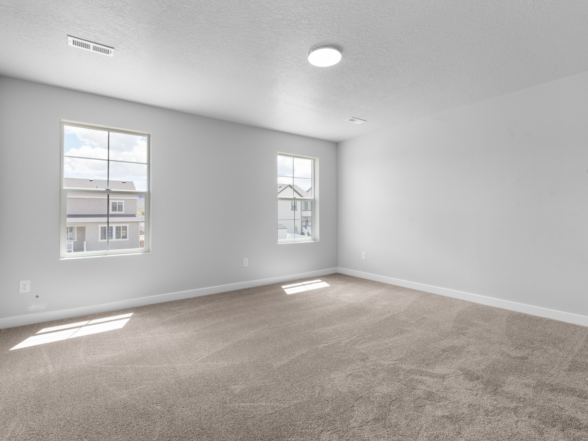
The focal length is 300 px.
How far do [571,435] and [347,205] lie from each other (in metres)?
4.35

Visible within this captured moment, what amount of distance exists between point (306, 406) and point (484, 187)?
136 inches

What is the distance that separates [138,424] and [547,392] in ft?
8.06

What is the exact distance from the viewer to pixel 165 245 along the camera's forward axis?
393cm

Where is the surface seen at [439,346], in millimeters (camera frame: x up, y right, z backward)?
(-1084, 1255, -2593)

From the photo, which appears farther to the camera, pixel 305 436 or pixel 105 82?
pixel 105 82

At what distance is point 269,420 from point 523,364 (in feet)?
6.51

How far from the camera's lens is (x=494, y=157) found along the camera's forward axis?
12.1 feet

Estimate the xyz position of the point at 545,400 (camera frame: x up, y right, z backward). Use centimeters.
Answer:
(-109, 152, -183)

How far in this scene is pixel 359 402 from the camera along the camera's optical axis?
1805mm

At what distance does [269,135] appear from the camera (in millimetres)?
4957

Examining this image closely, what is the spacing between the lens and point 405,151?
4.68 metres

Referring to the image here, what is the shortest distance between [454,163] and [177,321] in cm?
401

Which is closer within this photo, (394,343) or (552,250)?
(394,343)

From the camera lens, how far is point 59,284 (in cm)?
326

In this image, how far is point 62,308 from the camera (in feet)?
10.7

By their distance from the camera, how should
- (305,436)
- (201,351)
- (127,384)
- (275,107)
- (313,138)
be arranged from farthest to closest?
(313,138)
(275,107)
(201,351)
(127,384)
(305,436)

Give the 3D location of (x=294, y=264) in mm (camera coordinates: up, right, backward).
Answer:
(-765, 2, -5247)

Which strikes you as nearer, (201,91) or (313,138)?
(201,91)

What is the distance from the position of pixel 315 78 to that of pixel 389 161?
232 cm

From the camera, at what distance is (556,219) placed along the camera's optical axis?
10.6ft

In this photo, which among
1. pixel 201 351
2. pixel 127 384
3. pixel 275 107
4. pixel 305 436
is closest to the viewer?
pixel 305 436

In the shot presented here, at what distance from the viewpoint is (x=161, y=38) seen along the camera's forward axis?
2405mm
